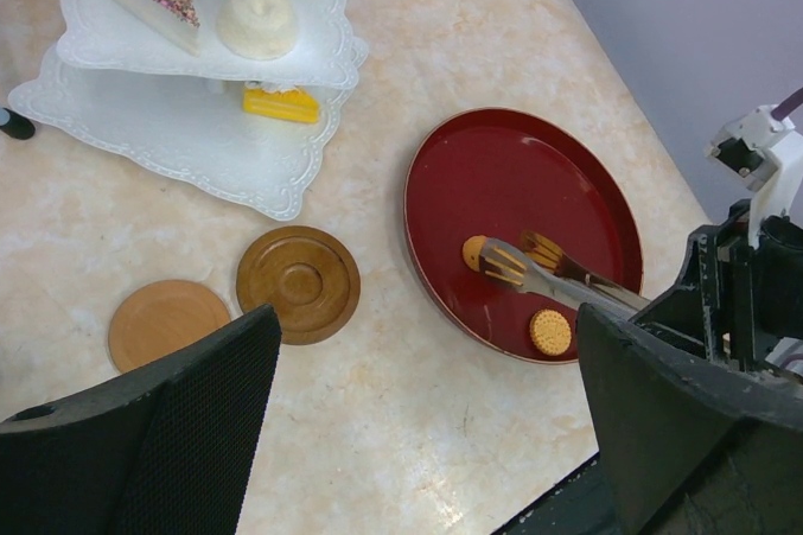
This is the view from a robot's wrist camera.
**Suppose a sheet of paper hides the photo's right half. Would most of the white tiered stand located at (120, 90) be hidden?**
no

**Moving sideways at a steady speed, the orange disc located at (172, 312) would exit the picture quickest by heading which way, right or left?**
left

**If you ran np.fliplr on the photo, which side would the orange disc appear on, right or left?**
right

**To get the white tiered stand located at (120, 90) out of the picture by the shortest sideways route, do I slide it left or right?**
left

